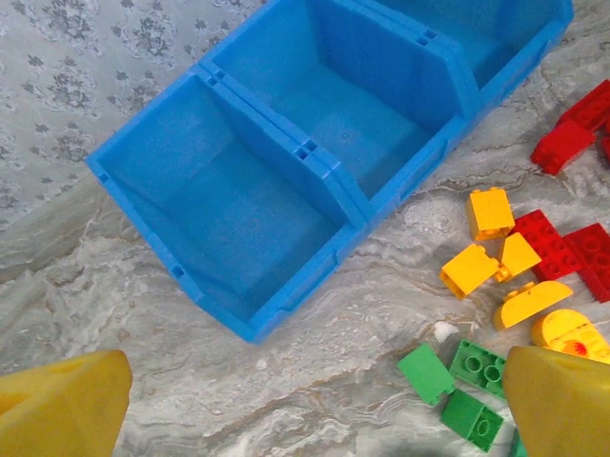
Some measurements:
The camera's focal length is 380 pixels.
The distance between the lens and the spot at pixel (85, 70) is 42.9 cm.
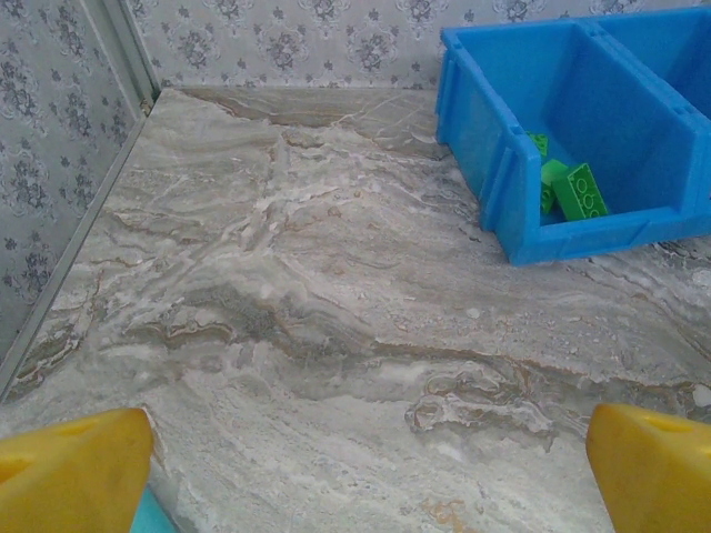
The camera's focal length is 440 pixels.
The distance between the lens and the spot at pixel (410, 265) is 39.5 cm.
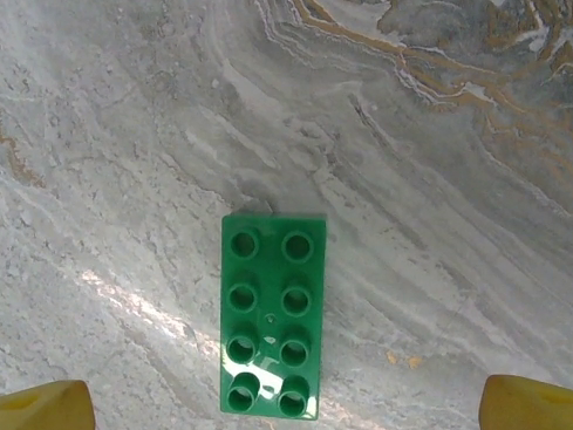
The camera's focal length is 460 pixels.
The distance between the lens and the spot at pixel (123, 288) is 16.4 cm.
